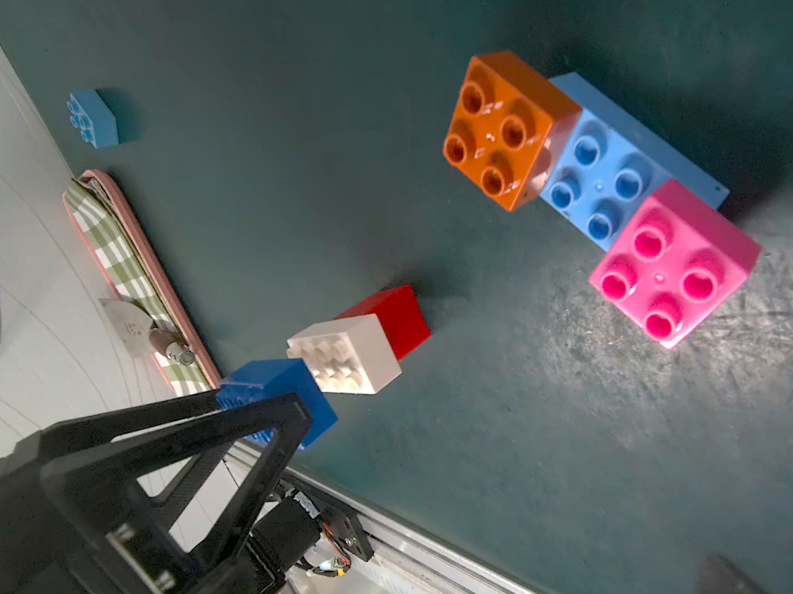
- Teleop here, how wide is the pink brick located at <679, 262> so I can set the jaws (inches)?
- 1.2 in.
